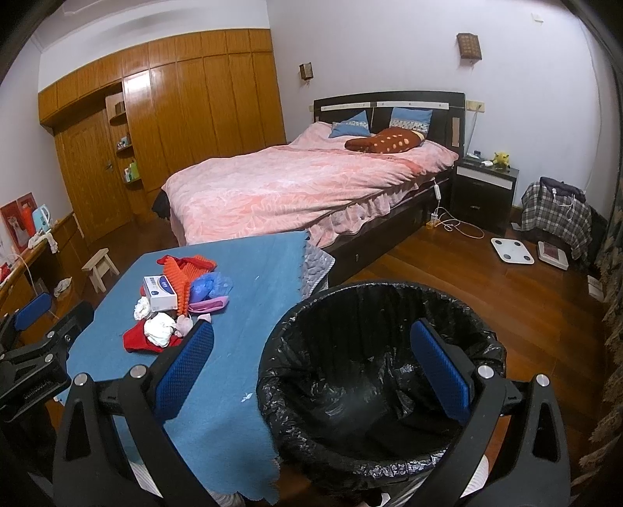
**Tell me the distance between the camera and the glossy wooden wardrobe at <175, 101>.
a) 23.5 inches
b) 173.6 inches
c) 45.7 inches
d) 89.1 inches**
d

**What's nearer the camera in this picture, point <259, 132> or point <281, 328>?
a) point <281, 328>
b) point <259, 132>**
a

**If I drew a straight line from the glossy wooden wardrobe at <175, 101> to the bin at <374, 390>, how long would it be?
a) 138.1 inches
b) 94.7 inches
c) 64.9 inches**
a

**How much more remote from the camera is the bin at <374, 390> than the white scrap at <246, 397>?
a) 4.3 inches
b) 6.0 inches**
a

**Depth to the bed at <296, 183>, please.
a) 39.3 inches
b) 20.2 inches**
a

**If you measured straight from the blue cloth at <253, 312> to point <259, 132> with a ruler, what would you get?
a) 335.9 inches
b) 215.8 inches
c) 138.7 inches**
c

